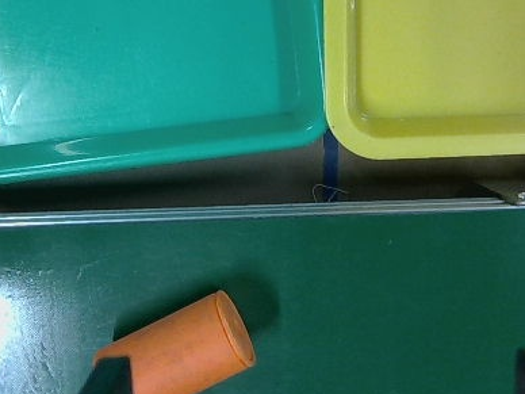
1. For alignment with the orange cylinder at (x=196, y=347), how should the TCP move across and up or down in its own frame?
Left 5.6 centimetres and down 7.4 centimetres.
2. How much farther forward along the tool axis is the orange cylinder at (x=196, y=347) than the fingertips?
18.4 centimetres.
